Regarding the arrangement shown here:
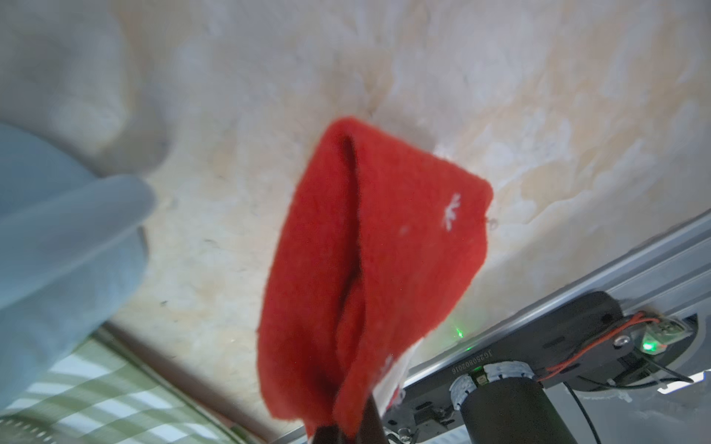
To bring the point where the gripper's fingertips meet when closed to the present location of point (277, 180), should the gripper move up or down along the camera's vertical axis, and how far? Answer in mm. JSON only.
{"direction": "up", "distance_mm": 76}

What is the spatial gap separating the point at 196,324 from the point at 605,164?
9.83 inches

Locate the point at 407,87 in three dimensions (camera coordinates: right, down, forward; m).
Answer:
(0.024, -0.058, 0.105)

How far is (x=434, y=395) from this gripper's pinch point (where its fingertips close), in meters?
0.155

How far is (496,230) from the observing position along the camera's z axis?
14.2cm

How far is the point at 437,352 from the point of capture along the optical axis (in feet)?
0.633

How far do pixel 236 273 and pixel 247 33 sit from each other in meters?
0.110

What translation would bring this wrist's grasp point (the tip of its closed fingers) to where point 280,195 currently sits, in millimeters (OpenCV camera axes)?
(-36, -69, 29)

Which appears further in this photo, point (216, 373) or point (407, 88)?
point (216, 373)

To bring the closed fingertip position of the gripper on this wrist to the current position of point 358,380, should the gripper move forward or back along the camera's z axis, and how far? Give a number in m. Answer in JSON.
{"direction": "back", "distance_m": 0.029}

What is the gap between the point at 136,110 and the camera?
10.4 centimetres

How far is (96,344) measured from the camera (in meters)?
0.148

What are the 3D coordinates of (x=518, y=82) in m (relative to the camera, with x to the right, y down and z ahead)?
(0.072, -0.061, 0.106)

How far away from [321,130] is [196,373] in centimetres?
19.2

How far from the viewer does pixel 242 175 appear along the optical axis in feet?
0.391

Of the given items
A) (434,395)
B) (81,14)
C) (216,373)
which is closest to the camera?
(81,14)

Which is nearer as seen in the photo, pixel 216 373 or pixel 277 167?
pixel 277 167

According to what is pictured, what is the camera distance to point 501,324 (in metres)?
0.180

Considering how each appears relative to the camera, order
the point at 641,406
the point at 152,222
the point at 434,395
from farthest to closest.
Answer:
the point at 641,406
the point at 434,395
the point at 152,222

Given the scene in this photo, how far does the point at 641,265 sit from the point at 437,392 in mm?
161

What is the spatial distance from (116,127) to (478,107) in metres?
0.157

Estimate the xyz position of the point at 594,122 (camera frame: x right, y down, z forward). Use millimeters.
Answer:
(113, -50, 116)

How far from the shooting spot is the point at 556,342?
0.185 m

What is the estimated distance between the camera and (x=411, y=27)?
9.5 centimetres

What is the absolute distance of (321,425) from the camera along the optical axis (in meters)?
0.070

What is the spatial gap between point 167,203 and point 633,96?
0.221 m

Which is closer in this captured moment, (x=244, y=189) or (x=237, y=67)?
(x=237, y=67)
